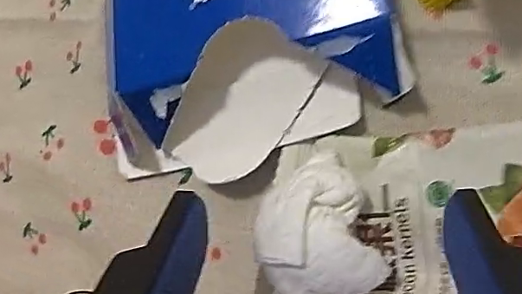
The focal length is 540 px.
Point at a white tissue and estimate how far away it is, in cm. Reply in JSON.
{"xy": [312, 260], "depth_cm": 12.7}
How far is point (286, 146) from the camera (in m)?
0.164
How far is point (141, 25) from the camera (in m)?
0.165
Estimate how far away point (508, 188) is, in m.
0.133
